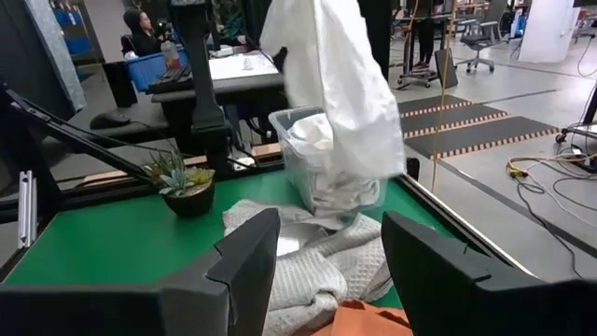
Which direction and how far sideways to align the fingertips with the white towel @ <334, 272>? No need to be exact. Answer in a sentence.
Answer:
The TCP must translate sideways to align with the white towel @ <334, 272>, by 1in right.
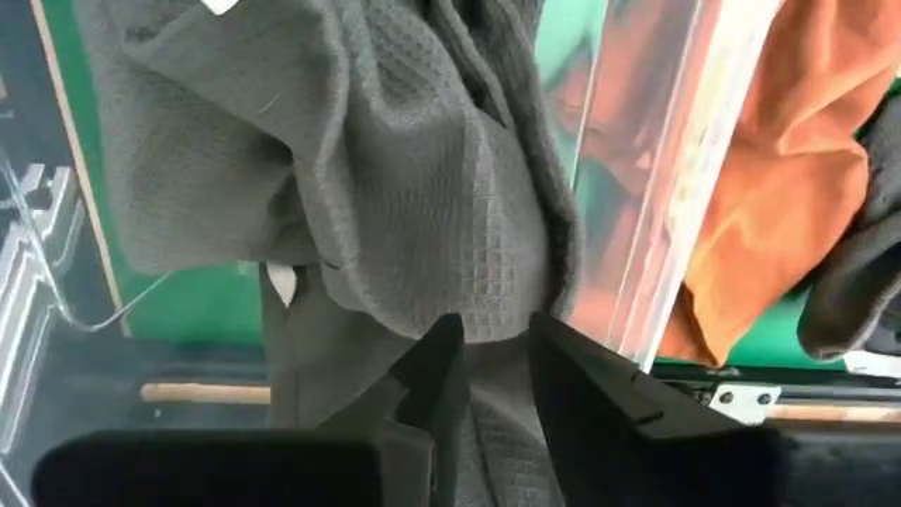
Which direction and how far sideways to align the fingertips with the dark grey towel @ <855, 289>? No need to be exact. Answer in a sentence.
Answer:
The TCP must translate sideways to align with the dark grey towel @ <855, 289>, by 8in right.
